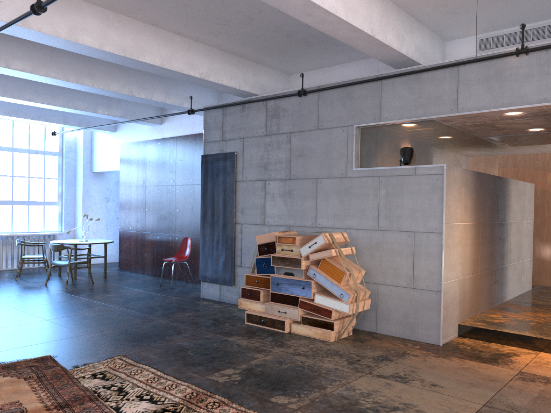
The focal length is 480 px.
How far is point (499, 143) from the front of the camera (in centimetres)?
778

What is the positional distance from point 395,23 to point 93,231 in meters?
10.4

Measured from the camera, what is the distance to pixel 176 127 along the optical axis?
1054 cm

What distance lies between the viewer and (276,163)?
286 inches

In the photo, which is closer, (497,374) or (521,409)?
(521,409)

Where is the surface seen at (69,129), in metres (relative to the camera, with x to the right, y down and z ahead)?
(-6.09, -2.36, 12.81)

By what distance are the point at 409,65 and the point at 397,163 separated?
50.6 inches

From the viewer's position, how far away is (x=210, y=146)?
824cm

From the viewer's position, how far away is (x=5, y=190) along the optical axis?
1175 cm

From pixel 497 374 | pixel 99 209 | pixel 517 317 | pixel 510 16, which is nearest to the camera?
pixel 497 374

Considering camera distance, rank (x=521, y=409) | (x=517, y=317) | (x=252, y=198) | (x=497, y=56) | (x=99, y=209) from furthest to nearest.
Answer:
(x=99, y=209), (x=252, y=198), (x=517, y=317), (x=497, y=56), (x=521, y=409)

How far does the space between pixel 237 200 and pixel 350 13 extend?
3.81m

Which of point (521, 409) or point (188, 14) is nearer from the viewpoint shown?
point (521, 409)

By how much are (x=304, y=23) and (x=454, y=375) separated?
452cm

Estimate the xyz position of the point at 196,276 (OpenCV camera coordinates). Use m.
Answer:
(-2.09, 1.25, 10.05)

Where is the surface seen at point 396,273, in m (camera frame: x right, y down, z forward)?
(1.27, 0.72, 6.00)

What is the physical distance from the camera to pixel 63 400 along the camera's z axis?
12.4 feet

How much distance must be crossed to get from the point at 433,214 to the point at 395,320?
143cm

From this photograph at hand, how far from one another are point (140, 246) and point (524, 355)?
28.8ft

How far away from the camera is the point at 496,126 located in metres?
6.25

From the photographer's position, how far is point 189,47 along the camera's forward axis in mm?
6751

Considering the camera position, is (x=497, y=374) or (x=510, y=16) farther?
(x=510, y=16)

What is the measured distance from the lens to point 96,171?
41.8 feet
